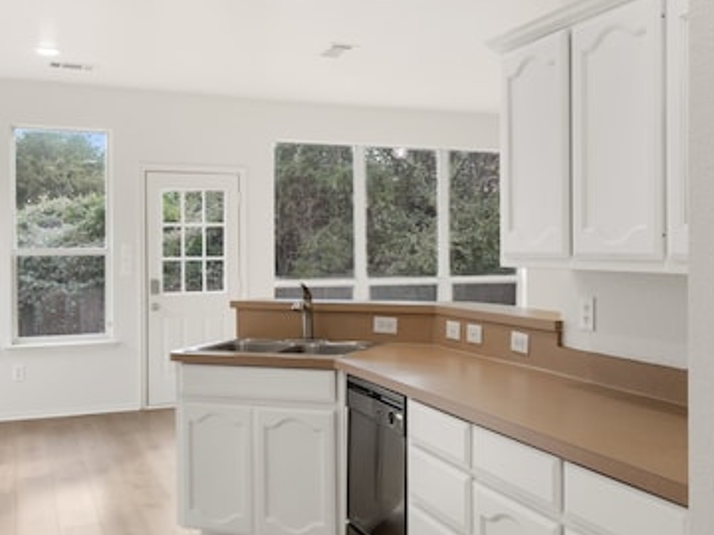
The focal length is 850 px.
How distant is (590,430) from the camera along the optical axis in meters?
2.05

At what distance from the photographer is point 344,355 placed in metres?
3.60

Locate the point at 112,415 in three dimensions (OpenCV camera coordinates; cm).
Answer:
(-190, 115, 667)

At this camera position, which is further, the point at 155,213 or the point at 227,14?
the point at 155,213

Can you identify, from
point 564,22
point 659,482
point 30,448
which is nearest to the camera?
point 659,482

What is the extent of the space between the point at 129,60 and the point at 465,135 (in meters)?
3.49

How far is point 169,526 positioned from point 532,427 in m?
2.45

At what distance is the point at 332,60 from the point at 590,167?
3.69m

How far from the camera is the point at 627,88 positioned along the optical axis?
2.21 meters

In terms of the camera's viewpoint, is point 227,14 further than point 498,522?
Yes

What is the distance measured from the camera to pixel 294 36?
16.9ft

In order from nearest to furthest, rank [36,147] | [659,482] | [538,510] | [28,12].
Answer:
[659,482], [538,510], [28,12], [36,147]

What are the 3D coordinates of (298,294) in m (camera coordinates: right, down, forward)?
(-0.51, 0.24, 7.51)

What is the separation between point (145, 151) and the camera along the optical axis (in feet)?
22.5

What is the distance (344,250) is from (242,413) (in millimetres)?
4255

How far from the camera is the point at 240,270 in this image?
716 cm

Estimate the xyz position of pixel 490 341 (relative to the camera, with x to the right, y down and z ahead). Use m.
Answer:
(0.54, 0.30, 3.42)

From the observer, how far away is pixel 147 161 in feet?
22.5

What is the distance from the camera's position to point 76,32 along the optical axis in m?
5.06

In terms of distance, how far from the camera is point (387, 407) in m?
2.99

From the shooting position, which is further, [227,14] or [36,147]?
[36,147]

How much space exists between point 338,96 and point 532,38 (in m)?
4.63

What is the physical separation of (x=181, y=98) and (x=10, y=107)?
1.28m
